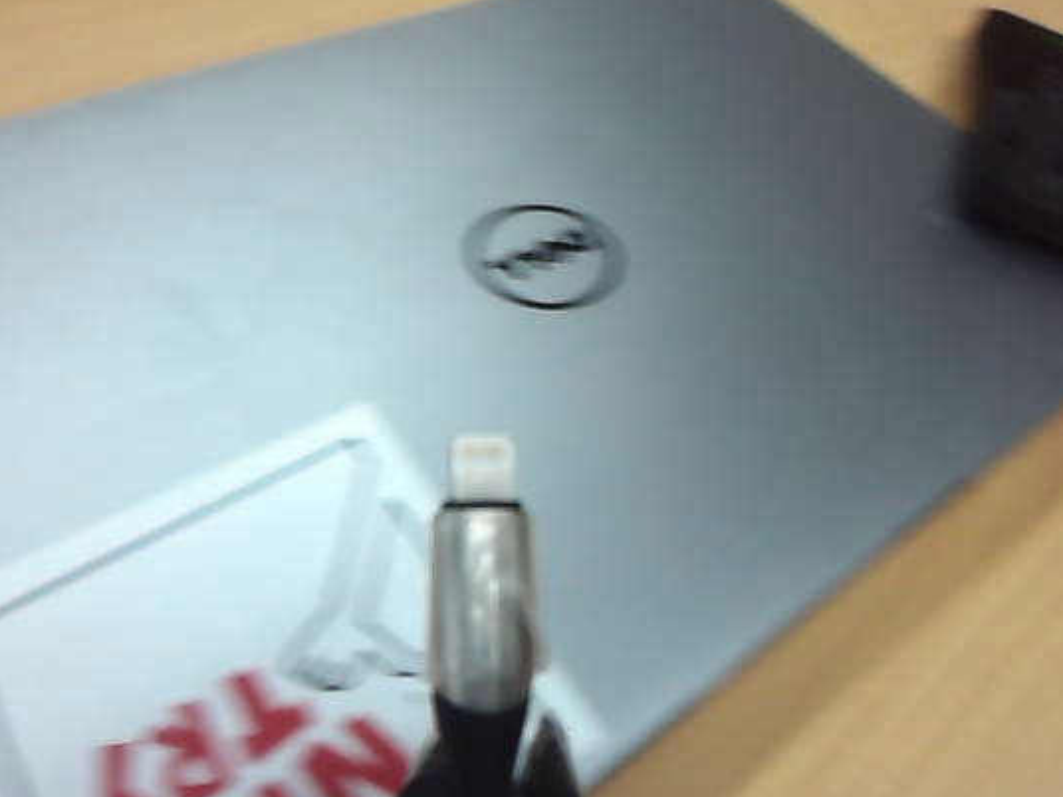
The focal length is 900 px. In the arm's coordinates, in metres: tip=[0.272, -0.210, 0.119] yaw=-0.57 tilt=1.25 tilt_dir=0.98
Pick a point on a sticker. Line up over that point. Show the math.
Sticker: pixel (231, 704)
Going straight down, the gripper lands at: (496, 751)
Gap right in the picture ≈ -0.048 m
Gap up in the picture ≈ 0.030 m
Picture right, in the arm's axes = (cos(yaw), sin(yaw)) = (cos(-0.57), sin(-0.57)) = (0.842, -0.540)
Picture up, in the arm's axes = (-sin(yaw), cos(yaw)) = (0.540, 0.842)
Move = gap right * picture right + gap up * picture up = -0.048 * (0.842, -0.540) + 0.030 * (0.540, 0.842) = (-0.024, 0.051) m
New position = tip + move = (0.272, -0.210) + (-0.024, 0.051) = (0.248, -0.159) m
Length of the move = sqrt((-0.024)^2 + 0.051^2) = 0.056 m
Lined up already (within 0.02 m)? 0.056 >= 0.02, so no
